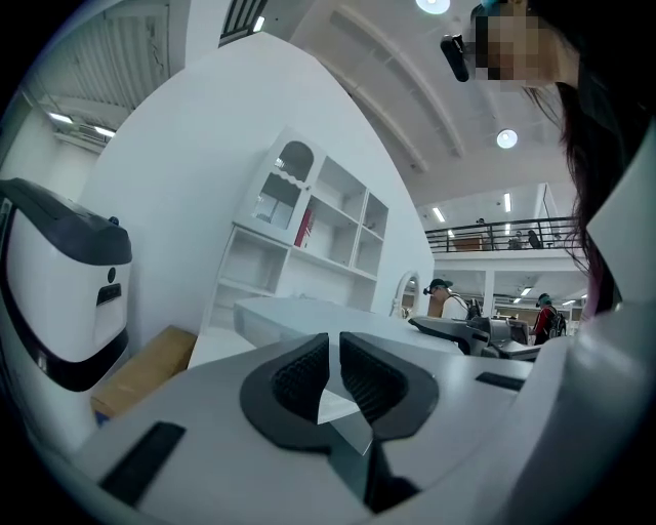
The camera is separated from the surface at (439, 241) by 4.0 m.
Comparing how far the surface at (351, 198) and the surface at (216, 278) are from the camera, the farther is the surface at (351, 198).
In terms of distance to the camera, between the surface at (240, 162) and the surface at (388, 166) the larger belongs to the surface at (388, 166).
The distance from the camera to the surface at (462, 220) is 4.1 m.
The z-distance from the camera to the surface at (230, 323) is 0.8 m.
